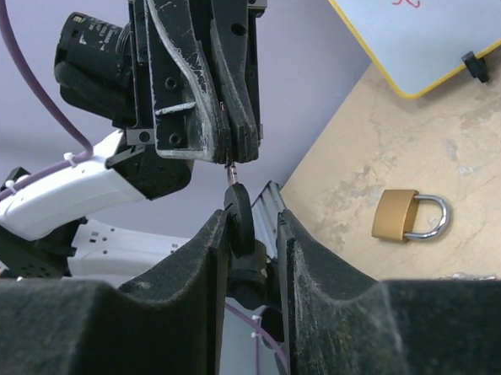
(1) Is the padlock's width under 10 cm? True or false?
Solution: True
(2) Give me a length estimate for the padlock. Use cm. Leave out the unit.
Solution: 9.1
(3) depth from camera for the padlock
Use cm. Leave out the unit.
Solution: 45.9
